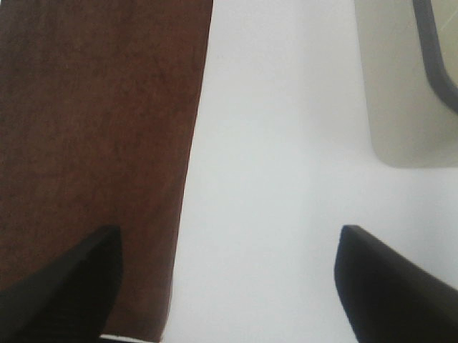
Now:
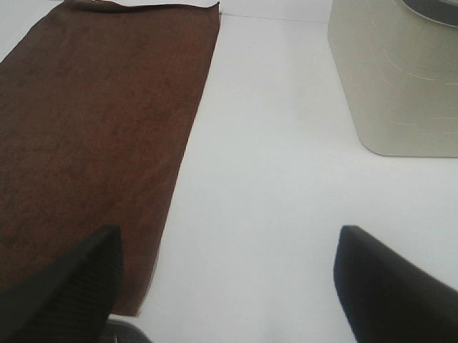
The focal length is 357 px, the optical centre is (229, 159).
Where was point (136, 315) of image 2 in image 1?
[159, 340]
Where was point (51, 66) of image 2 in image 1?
[36, 60]
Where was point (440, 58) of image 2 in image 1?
out of view
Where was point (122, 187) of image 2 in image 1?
[132, 216]
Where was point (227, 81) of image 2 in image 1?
[227, 67]
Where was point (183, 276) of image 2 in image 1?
[195, 304]
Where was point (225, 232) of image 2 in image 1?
[229, 260]
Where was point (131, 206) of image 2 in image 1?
[143, 237]
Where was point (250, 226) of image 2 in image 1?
[252, 252]
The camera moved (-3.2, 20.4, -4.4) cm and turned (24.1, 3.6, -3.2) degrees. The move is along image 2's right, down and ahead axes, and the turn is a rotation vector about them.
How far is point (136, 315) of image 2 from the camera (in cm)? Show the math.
In image 1: (159, 340)
Lens distortion: small
With the camera's turn undone = (159, 340) rotated by (-24.1, -3.6, 3.2) degrees = (80, 599)
Shift in y = 599 − 315 = 284 px
Pixels from centre = 599 − 159 = 440 px
Depth = (focal length × move down − pixels from centre × move ahead) / shift = (357 × 20.4 − 440 × (-4.4)) / 284 = (7282.8 − (-1936)) / 284 = 9218.8 / 284 = 32.5 cm
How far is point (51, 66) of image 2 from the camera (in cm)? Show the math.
In image 1: (36, 60)
Lens distortion: small
With the camera's turn undone = (36, 60) rotated by (-24.1, -3.6, 3.2) degrees = (14, 201)
Shift in y = 201 − 66 = 135 px
Pixels from centre = 201 − 159 = 42 px
Depth = (focal length × move down − pixels from centre × move ahead) / shift = (357 × 20.4 − 42 × (-4.4)) / 135 = (7282.8 − (-184.8)) / 135 = 7467.6 / 135 = 55.3 cm
